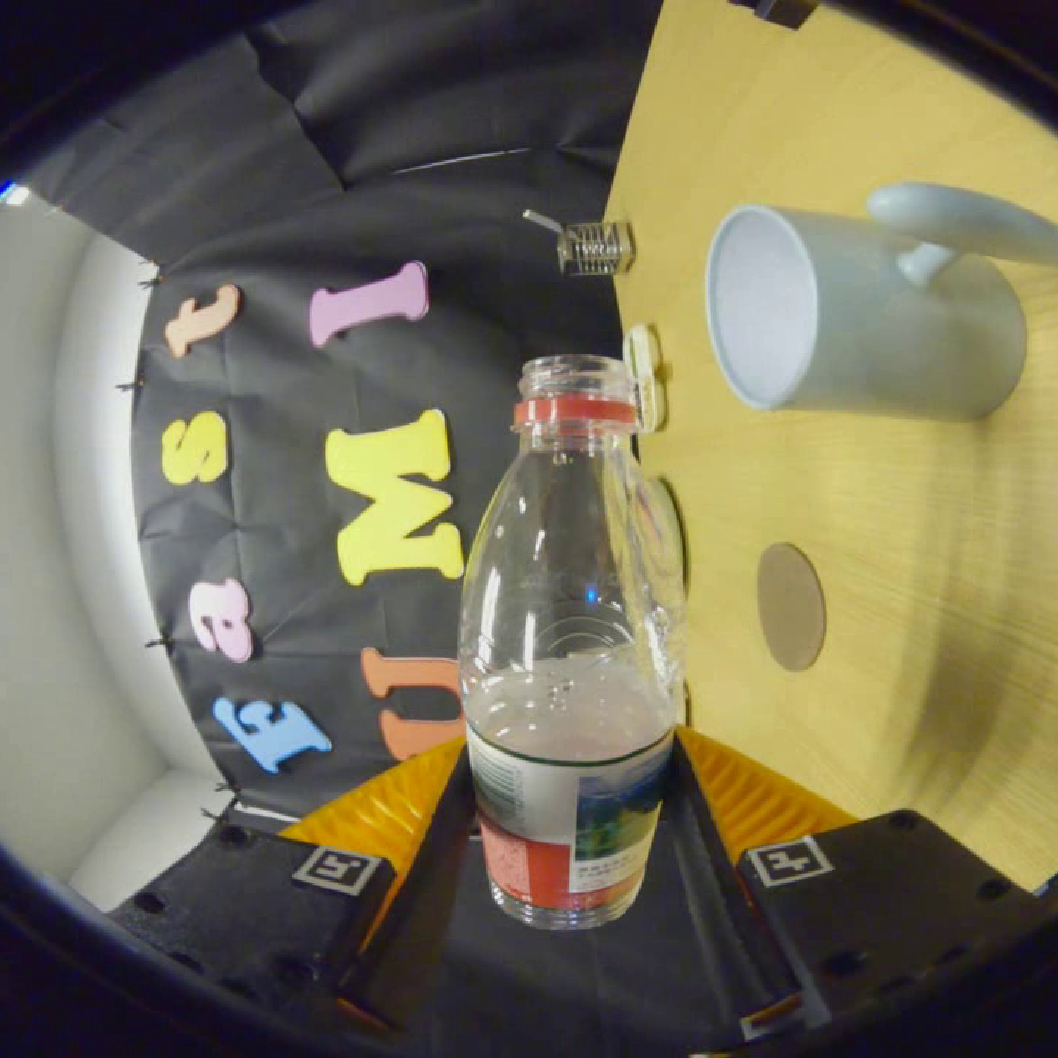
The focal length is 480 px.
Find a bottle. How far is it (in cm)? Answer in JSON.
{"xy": [572, 575], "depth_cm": 10.5}
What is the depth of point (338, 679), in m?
1.01
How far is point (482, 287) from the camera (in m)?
0.84
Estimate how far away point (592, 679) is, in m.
0.10
